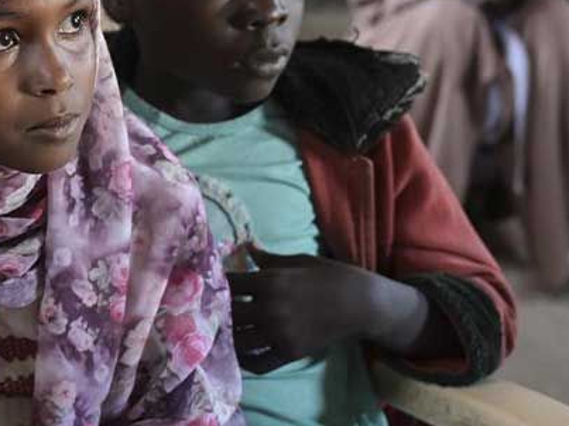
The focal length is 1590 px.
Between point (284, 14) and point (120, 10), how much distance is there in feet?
0.81

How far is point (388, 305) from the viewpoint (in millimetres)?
1809

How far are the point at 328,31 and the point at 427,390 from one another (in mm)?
748

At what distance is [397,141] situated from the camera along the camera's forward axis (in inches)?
79.3

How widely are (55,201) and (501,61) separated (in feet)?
10.7

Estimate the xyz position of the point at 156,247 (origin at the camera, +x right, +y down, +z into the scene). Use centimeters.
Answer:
(-13, 3, 158)

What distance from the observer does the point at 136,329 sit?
61.7 inches

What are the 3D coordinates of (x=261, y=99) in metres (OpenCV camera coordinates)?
(-0.03, -0.14, 1.92)

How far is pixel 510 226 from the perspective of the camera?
486 centimetres

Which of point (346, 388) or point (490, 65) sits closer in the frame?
point (346, 388)

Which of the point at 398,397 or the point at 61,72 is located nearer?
the point at 61,72

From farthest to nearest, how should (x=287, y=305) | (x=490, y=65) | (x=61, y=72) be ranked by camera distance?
(x=490, y=65) > (x=287, y=305) > (x=61, y=72)

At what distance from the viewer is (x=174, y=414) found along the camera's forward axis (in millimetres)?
1584

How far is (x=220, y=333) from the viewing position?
1.65m

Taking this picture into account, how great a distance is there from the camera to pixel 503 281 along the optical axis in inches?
77.7

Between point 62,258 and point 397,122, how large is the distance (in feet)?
1.97

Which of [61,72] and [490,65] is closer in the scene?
[61,72]

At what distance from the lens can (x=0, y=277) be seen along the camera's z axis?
1526 mm

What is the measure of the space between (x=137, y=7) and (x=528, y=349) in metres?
2.46

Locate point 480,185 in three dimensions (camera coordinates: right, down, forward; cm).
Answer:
(59, -8, 481)

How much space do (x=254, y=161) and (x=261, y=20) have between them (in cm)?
20

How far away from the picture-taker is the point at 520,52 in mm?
4640

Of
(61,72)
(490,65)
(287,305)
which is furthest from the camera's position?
(490,65)
